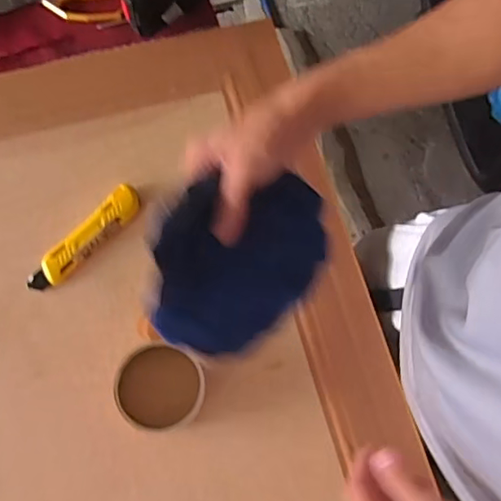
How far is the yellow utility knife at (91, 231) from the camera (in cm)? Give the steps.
Edge pixels: (31, 290), (138, 191)
Actual size across the view ≈ 15.4 cm
Size in pixels = √((138 − 31)² + (290 − 191)²) = 146 px
Focal length ≈ 530 px
Depth = focal length × actual size / size in pixels = 530 × 15.4 / 146 = 55.9 cm
